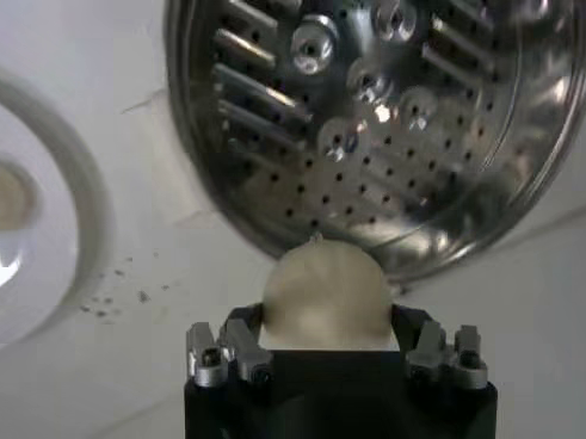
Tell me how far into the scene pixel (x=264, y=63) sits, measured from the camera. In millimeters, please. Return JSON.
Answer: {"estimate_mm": 303}
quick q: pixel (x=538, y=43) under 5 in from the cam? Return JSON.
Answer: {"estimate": false}
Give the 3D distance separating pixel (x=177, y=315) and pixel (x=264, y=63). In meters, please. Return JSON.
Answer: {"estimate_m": 0.344}
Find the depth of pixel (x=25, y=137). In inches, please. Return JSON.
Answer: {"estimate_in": 16.0}
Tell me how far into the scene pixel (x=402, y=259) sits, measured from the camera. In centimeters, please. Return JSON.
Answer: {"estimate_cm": 31.3}
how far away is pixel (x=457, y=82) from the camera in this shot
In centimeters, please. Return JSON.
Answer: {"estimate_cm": 32.8}
